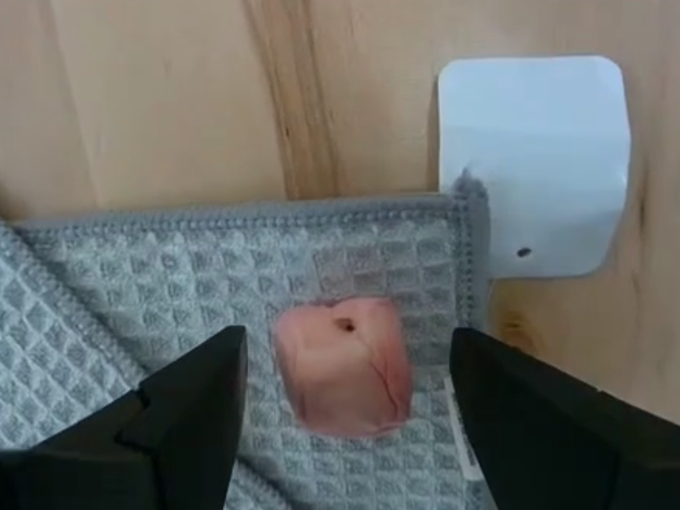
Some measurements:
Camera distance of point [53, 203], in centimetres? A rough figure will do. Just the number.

13

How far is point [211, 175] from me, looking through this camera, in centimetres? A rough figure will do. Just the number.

13

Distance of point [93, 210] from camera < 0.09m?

No

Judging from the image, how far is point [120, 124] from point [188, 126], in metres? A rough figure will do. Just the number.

0.02

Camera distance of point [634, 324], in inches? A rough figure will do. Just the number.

5

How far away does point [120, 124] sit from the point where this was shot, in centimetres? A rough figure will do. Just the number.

13

